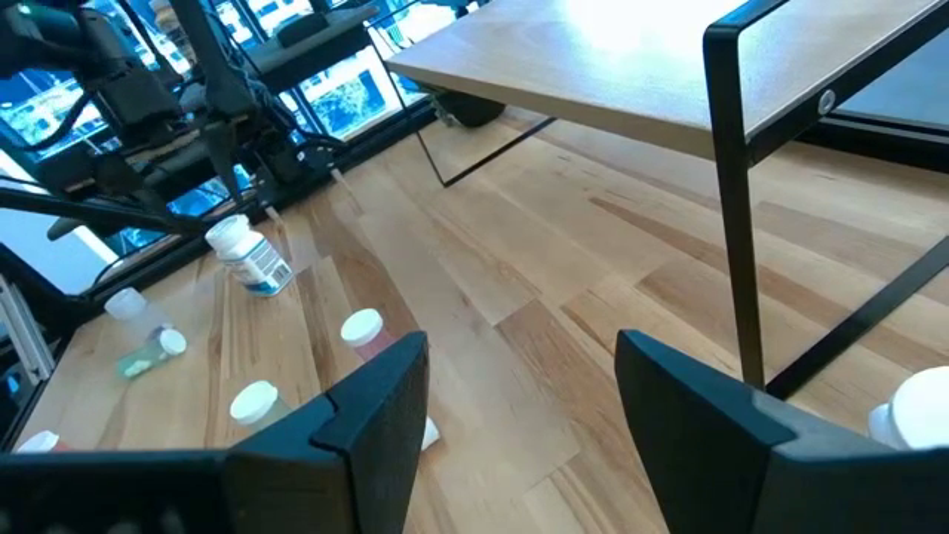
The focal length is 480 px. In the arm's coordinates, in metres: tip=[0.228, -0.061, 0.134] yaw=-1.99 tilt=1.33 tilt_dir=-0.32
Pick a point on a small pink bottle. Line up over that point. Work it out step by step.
Small pink bottle: pixel (364, 333)
Spot straight below the gripper: below the image
Gap right in the image ~ -0.125 m
Gap up in the image ~ 0.137 m
Image right, in the arm's axes = (cos(yaw), sin(yaw)) = (cos(-1.99), sin(-1.99)) = (-0.407, -0.913)
Image up, in the arm's axes = (-sin(yaw), cos(yaw)) = (0.913, -0.407)
Move = gap right * image right + gap up * image up = -0.125 * (-0.407, -0.913) + 0.137 * (0.913, -0.407) = (0.176, 0.058) m
Goal = tip + move = (0.228, -0.061) + (0.176, 0.058) = (0.404, -0.003) m
Distance to move = sqrt(0.176**2 + 0.058**2) = 0.185 m
Lined up already (within 0.02 m)? 0.185 >= 0.02, so no
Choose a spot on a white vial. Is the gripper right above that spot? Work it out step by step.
White vial: pixel (248, 254)
Spot straight below the gripper: below the image
Gap right in the image ~ -0.296 m
Gap up in the image ~ 0.313 m
Image right, in the arm's axes = (cos(yaw), sin(yaw)) = (cos(-1.99), sin(-1.99)) = (-0.407, -0.913)
Image up, in the arm's axes = (-sin(yaw), cos(yaw)) = (0.913, -0.407)
Move = gap right * image right + gap up * image up = -0.296 * (-0.407, -0.913) + 0.313 * (0.913, -0.407) = (0.406, 0.143) m
Goal = tip + move = (0.228, -0.061) + (0.406, 0.143) = (0.634, 0.082) m
Distance to move = sqrt(0.406**2 + 0.143**2) = 0.430 m
Lined up (within 0.02 m)? 0.430 >= 0.02, so no
